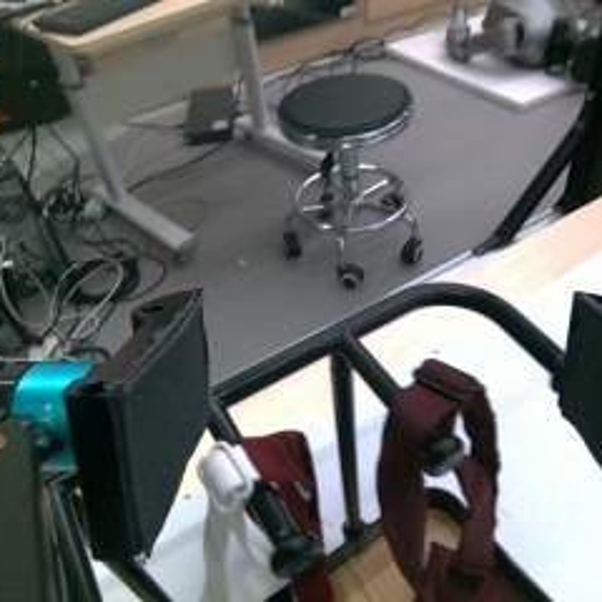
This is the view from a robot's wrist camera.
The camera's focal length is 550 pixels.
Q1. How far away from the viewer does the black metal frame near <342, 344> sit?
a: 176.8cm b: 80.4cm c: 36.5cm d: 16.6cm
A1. d

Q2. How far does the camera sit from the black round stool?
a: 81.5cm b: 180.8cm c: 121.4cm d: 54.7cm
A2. c

